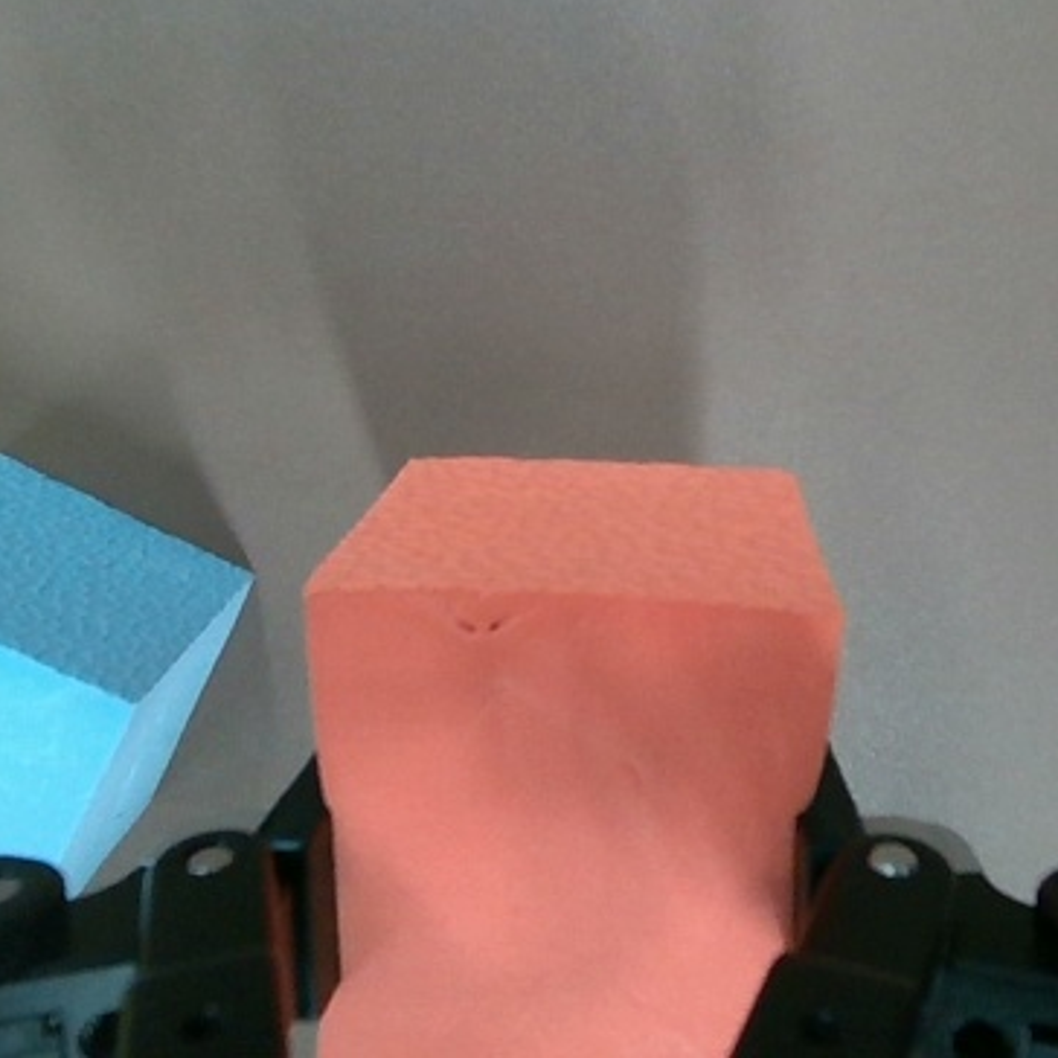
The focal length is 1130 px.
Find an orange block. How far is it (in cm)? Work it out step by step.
Location: (574, 658)
Endpoints: (321, 758), (821, 758)
Apparent size = 821 - 321 = 500 px
Actual size: about 5.5 cm
Distance = focal length * actual size / apparent size = 1130 * 5.5 / 500 = 12.4 cm
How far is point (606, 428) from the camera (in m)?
0.23
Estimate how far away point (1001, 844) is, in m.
0.25
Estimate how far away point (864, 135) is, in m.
0.22
